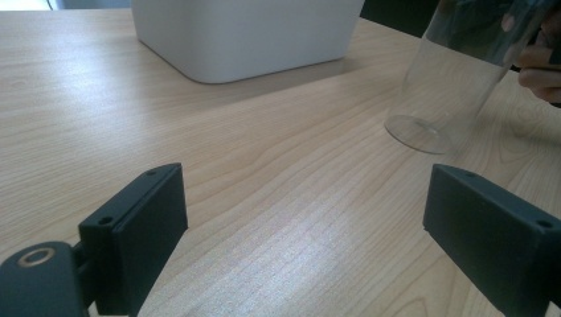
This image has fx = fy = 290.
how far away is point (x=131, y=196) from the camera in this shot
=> 6.9 cm
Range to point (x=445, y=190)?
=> 7.8 cm
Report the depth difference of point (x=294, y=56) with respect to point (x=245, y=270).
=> 18.2 cm
